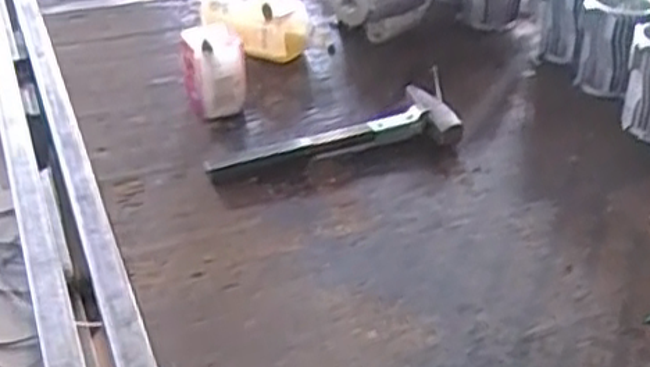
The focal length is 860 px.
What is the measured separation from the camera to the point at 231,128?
1237 mm

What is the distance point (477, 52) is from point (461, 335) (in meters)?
0.618

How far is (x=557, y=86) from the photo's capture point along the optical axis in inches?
48.70

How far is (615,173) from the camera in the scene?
1.072m

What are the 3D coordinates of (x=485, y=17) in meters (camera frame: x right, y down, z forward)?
(0.259, -0.267, 1.381)

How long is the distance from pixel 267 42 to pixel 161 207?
366mm

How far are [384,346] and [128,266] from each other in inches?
12.00

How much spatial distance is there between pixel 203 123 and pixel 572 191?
514 mm

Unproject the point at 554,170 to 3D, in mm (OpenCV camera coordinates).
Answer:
(292, -17, 1080)

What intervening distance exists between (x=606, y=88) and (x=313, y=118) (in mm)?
421

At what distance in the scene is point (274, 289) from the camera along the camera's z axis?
0.926m

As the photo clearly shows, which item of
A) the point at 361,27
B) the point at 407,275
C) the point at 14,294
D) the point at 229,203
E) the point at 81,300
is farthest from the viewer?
the point at 14,294

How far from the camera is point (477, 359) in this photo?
32.72 inches

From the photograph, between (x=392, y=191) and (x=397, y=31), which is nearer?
(x=392, y=191)

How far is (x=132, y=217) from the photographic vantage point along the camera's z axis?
3.439 ft

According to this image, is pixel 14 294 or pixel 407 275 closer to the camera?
pixel 407 275

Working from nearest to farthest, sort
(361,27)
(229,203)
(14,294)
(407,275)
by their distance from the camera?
1. (407,275)
2. (229,203)
3. (361,27)
4. (14,294)

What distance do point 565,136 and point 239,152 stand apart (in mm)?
432

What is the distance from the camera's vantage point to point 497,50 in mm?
1349

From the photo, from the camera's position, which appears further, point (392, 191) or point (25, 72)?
point (25, 72)

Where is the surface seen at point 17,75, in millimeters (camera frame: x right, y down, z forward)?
(-527, -184, 1509)

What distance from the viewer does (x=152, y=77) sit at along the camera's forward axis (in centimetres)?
132.1

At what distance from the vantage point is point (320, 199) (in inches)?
41.40
